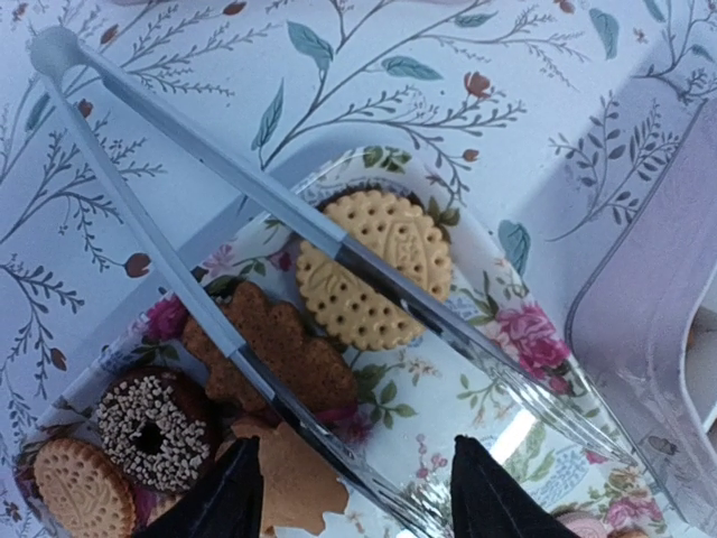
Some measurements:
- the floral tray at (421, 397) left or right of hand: right
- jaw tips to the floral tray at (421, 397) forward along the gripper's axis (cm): 2.8
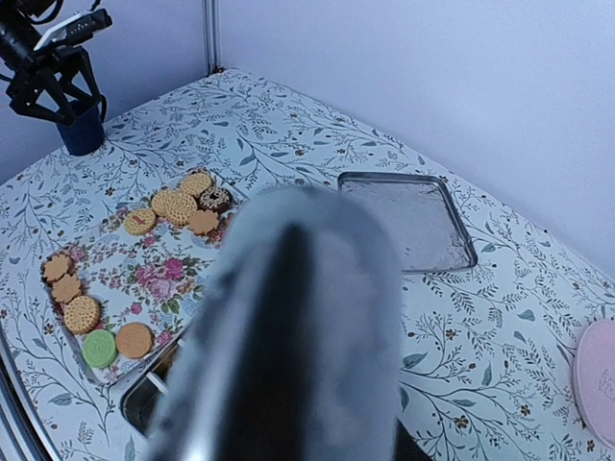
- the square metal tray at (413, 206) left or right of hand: right
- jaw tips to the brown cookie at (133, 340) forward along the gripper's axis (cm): 16.0
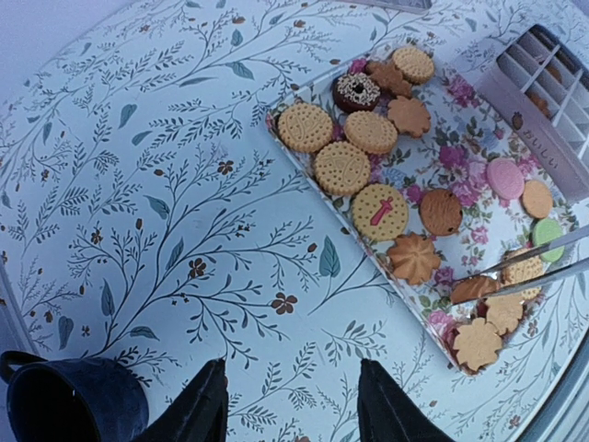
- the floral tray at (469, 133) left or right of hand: right
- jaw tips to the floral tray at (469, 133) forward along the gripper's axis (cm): 22.4
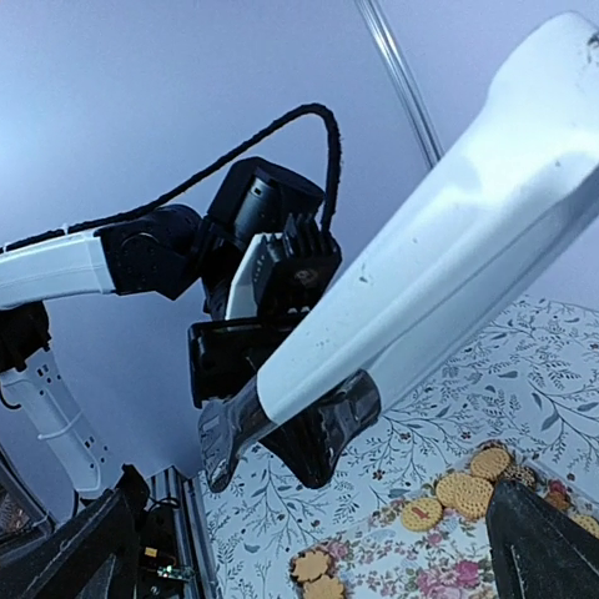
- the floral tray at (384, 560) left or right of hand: right
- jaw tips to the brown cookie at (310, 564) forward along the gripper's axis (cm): 18.0
